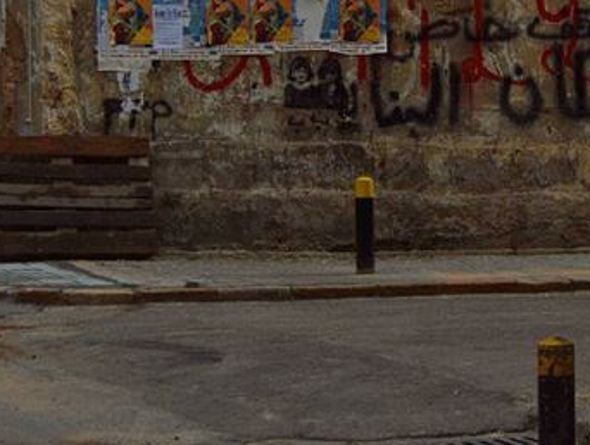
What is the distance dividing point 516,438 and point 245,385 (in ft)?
5.83

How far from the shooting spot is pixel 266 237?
1760 centimetres

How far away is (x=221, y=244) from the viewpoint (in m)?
17.4

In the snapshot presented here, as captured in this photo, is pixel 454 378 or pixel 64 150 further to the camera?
pixel 64 150

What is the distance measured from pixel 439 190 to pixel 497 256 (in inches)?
32.5

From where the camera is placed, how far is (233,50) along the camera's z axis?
1744 centimetres

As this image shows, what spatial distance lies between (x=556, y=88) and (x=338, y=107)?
2.30 m

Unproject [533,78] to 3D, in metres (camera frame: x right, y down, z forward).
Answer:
(2.29, -1.38, 18.66)

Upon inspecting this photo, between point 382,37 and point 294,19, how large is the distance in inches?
35.4

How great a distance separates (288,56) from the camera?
57.8 feet

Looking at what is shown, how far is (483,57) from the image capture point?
18450 millimetres

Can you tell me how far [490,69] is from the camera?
1848cm

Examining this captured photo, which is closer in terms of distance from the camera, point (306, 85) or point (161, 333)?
point (161, 333)

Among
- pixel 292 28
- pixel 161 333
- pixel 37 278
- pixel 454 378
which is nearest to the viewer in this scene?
pixel 454 378

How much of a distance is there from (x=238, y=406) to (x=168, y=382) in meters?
0.81

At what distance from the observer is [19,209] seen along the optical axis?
622 inches

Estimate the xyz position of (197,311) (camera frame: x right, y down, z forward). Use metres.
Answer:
(-0.67, 0.61, 13.58)

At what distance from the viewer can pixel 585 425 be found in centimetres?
880

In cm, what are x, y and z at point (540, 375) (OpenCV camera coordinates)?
(90, 56, 715)

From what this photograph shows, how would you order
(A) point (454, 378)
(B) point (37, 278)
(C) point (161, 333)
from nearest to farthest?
1. (A) point (454, 378)
2. (C) point (161, 333)
3. (B) point (37, 278)

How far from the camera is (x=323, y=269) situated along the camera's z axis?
16192 mm

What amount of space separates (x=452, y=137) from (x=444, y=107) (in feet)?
0.96
